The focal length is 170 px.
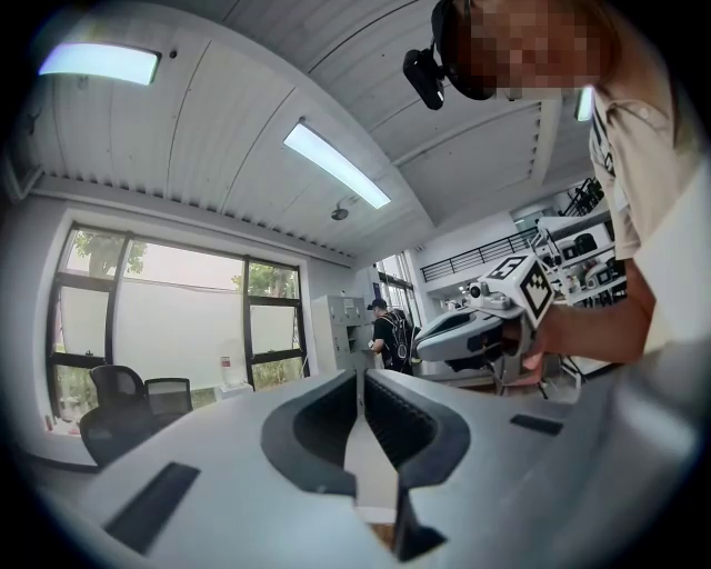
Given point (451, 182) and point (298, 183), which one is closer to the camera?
point (298, 183)

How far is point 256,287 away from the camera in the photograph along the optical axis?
93.37 inches

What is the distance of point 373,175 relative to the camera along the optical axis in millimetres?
1744

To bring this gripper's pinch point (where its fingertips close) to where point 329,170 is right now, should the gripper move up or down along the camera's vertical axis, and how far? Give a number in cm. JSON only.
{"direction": "up", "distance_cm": 103.5}

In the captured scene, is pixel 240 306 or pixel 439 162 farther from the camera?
pixel 240 306

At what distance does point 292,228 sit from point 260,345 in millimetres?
1854

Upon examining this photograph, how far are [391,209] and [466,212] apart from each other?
1295 mm

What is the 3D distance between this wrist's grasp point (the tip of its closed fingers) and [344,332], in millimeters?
2513

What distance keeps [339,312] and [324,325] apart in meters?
0.30

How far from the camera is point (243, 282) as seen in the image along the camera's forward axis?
7.247 ft

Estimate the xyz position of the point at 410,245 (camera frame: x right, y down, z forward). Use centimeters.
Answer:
(101.2, -77.4, 305.6)

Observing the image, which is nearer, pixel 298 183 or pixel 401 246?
pixel 298 183

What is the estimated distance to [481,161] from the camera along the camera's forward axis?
154.0 cm

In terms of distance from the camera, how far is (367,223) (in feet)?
8.85

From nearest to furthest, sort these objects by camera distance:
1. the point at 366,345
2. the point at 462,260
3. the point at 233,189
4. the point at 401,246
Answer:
the point at 233,189 < the point at 366,345 < the point at 401,246 < the point at 462,260

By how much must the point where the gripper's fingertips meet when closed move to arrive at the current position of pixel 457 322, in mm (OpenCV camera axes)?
(134, 0, 104)

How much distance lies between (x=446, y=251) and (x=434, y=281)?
1533 mm

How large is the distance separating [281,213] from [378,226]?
5.226ft

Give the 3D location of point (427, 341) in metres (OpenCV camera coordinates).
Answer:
(0.086, 0.069, 0.191)

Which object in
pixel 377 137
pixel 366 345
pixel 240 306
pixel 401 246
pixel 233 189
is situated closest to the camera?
pixel 377 137

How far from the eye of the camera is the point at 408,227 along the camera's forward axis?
296.4cm

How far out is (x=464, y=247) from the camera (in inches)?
265.65

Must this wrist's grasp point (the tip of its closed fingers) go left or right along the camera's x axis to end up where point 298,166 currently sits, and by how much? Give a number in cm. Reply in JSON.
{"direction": "left", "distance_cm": 62.9}

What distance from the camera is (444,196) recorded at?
7.172ft

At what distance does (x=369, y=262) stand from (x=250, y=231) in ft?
7.74

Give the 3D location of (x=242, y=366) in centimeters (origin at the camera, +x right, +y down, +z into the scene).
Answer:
(-123.2, 86.9, 147.9)

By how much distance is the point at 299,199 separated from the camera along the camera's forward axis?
1930mm
